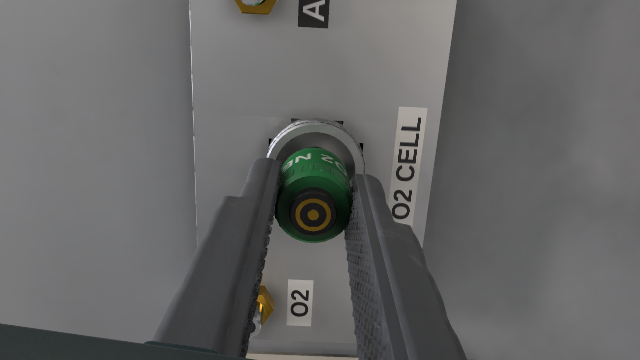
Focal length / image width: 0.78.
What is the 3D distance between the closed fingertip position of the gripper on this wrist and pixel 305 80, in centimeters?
5.2

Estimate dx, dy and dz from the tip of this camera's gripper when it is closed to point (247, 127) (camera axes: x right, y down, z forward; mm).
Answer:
(-30, -30, 23)

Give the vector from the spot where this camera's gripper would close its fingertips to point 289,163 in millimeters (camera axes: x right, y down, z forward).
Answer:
(-10, -12, -3)

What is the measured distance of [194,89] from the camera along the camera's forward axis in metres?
0.225

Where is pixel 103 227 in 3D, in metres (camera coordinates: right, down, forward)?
(-0.135, 0.030, 0.316)

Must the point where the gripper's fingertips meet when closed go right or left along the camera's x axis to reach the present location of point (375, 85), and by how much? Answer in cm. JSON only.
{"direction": "right", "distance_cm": 2.7}

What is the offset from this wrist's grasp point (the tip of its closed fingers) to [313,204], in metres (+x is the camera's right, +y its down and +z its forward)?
(0.000, 0.003, -0.023)

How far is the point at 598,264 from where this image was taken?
0.328m

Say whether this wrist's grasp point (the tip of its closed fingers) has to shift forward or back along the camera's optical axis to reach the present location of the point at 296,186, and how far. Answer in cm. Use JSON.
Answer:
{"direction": "back", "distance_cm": 2.1}

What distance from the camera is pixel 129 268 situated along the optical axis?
1.069ft

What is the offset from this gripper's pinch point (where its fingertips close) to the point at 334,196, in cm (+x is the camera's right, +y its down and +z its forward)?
(0.8, 0.1, -1.9)

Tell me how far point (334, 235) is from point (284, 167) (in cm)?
3.6

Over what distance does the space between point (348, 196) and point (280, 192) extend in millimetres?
26

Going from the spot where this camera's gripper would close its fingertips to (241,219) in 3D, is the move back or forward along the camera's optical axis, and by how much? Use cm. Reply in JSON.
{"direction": "back", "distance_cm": 6.4}

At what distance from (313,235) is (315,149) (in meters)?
0.041

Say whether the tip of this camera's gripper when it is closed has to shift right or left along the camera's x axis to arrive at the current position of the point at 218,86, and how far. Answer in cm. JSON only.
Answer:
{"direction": "left", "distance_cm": 4.2}

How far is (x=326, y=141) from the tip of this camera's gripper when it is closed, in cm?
3.5

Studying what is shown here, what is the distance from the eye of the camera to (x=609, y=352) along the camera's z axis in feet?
1.154

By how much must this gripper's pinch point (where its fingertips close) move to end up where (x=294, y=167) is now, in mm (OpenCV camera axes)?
(-7, -10, -12)

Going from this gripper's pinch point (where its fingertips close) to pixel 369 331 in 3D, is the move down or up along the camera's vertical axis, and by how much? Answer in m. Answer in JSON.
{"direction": "down", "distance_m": 0.031}
